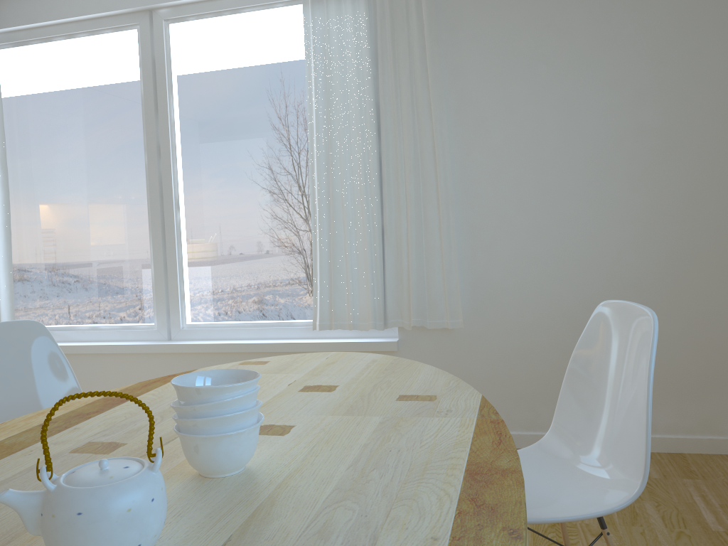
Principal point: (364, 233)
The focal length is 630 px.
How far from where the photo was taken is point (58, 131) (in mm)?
3842

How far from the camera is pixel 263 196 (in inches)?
139

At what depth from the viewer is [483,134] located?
3.13 m

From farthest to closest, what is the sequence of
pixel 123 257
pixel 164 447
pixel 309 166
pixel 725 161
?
pixel 123 257
pixel 309 166
pixel 725 161
pixel 164 447

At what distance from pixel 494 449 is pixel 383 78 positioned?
2.38m

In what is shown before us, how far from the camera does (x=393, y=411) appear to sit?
53.3 inches

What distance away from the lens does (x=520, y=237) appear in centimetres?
310

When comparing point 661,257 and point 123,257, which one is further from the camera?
point 123,257

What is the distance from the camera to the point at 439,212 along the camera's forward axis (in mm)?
3132

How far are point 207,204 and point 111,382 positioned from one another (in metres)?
1.19

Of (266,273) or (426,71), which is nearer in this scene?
(426,71)

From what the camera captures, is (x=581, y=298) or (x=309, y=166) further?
(x=309, y=166)

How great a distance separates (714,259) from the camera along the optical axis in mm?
2891

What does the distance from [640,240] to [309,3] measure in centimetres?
203

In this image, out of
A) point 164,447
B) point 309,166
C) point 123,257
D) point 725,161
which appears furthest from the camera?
point 123,257

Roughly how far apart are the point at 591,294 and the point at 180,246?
2.25 meters

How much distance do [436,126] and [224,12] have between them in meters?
1.42

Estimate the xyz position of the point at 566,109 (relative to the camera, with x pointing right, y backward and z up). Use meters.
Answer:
(0.98, -3.04, 0.60)

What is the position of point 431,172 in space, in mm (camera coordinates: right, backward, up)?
(335, -3138, 304)

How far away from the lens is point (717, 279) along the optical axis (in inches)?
114

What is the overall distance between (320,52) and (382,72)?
369 millimetres

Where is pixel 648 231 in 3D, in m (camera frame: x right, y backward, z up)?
(1.34, -2.96, 0.01)

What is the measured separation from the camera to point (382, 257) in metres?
3.23
